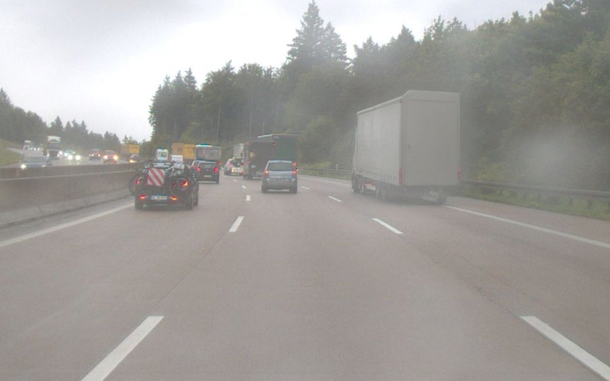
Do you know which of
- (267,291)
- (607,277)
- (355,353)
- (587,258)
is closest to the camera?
(355,353)

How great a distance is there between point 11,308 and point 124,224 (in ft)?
45.2

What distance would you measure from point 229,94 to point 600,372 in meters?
22.5

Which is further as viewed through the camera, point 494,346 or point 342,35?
point 342,35

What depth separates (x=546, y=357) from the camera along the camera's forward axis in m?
7.90

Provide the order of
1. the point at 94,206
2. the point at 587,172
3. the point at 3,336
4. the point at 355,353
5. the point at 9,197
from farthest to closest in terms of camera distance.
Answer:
the point at 587,172 → the point at 94,206 → the point at 9,197 → the point at 3,336 → the point at 355,353

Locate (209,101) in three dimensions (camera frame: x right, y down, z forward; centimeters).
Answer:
(-278, -248, 2867)

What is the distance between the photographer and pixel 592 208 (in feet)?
105

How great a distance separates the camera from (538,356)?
7.97m

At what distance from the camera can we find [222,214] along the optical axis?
28.8 metres

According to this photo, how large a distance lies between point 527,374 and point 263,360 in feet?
6.86

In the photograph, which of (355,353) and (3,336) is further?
(3,336)

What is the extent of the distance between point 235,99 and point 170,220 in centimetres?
390

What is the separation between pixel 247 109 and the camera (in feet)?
94.7

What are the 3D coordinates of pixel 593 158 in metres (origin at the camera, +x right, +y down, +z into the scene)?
(13.03, -1.37, 43.46)

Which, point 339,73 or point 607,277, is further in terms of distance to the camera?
point 339,73

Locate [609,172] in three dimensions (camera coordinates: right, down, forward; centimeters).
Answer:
(1388, -79, 4395)

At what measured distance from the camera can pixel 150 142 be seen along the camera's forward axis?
2857 cm

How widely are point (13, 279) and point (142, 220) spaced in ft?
49.8

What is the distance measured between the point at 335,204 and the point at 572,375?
29367 mm

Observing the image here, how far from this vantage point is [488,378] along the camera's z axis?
7.13 m

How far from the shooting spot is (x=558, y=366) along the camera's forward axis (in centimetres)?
747

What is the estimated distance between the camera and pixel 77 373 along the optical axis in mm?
7370
